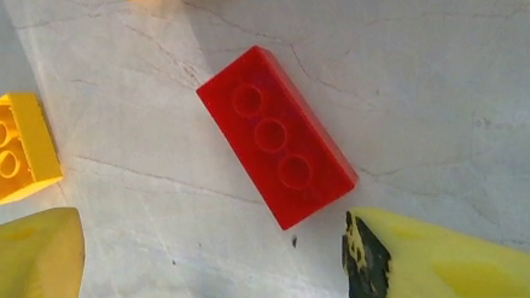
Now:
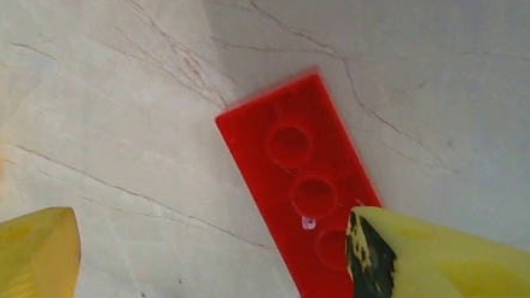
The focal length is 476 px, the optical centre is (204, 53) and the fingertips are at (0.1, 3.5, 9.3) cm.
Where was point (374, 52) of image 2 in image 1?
[310, 35]
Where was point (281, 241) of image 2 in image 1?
[256, 178]
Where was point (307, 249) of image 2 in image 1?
[273, 177]
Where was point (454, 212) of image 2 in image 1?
[393, 145]
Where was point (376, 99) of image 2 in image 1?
[317, 69]
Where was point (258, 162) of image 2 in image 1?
[229, 117]
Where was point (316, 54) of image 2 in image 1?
[271, 45]
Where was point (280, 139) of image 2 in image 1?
[244, 100]
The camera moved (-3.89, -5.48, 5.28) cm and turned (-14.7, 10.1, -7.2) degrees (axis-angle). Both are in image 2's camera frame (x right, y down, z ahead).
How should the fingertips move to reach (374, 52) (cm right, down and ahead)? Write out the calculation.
Same point in image 1: (310, 35)
Lens distortion: small
Without the rotation = (310, 35) rotated by (14.7, -10.1, 7.2) degrees = (236, -81)
Shift in x = 236 - 374 = -138 px
Pixels from centre = 236 - 204 = 32 px
Depth = (focal length * move right - pixels from centre * move ahead) / shift = (476 * (-3.89) - 32 * 5.28) / (-138) = (-1851.64 - 168.96) / (-138) = -2020.6 / (-138) = 14.6 cm
Right of the camera = (x - centre x) * depth / focal length = (374 - 204) * 14.6 / 476 = 5.2 cm
Down from the camera = (y - centre y) * depth / focal length = (52 - 53) * 14.6 / 476 = 0.0 cm
From the fingertips = (right, down, depth) - fingertips = (5.2, 0.0, 14.6) - (0.1, 3.5, 9.3) = (5.1, -3.5, 5.3) cm
Between the fingers? no
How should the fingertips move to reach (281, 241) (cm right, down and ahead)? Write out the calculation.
Same point in image 1: (256, 178)
Lens distortion: small
Without the rotation = (256, 178) rotated by (14.7, -10.1, 7.2) degrees = (163, 53)
Shift in y = 53 - 241 = -188 px
Pixels from centre = 53 - 53 = 0 px
Depth = (focal length * move down - pixels from centre * move ahead) / shift = (476 * (-5.48) - 0 * 5.28) / (-188) = (-2608.48 - 0) / (-188) = -2608.48 / (-188) = 13.9 cm
Right of the camera = (x - centre x) * depth / focal length = (281 - 204) * 13.9 / 476 = 2.2 cm
Down from the camera = (y - centre y) * depth / focal length = (241 - 53) * 13.9 / 476 = 5.5 cm
From the fingertips = (right, down, depth) - fingertips = (2.2, 5.5, 13.9) - (0.1, 3.5, 9.3) = (2.1, 2.0, 4.6) cm
Between the fingers? no
